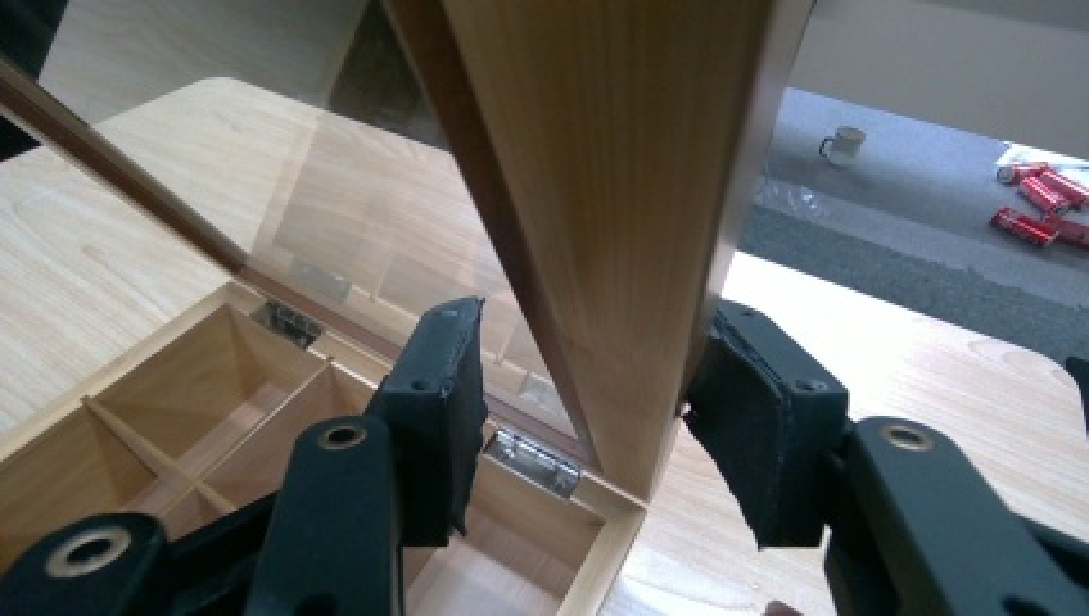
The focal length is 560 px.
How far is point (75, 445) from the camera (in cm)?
23.2
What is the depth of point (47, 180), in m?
0.459
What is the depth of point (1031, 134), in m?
1.226
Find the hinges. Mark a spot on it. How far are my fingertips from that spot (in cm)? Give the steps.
Where the fingertips would meet: pixel (587, 340), depth ≈ 11.2 cm
Hinges: pixel (532, 460), depth ≈ 21.8 cm
Ahead = object depth - fingertip depth = 21.8 - 11.2 = 10.6 cm
Right of the fingertips ≈ -1.3 cm
Down from the fingertips ≈ 5.3 cm
Total distance = √(ahead² + right² + down²) = √(10.6² + (-1.3)² + 5.3²) = 11.9 cm
